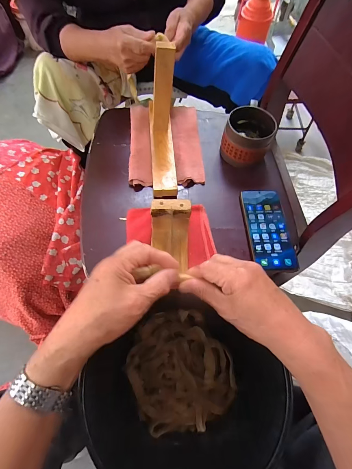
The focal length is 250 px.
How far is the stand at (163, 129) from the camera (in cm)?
42.7
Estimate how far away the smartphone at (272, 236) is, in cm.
43.9
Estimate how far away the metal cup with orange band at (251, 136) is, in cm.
49.4
